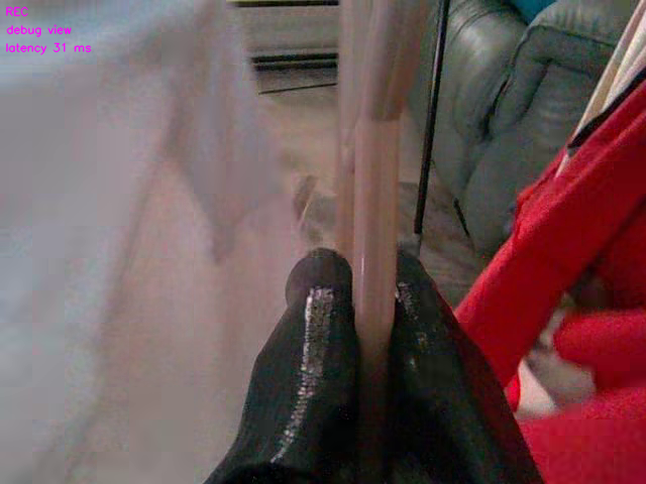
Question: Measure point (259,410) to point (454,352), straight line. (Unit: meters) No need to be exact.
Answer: 0.03 m

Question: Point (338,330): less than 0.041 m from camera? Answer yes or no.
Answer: no

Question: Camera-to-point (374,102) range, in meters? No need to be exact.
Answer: 0.06 m

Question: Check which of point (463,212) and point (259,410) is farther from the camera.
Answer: point (463,212)

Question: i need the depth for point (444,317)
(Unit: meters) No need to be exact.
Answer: 0.07 m

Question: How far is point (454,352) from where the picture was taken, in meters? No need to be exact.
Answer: 0.06 m

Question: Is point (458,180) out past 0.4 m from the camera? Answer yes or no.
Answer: yes

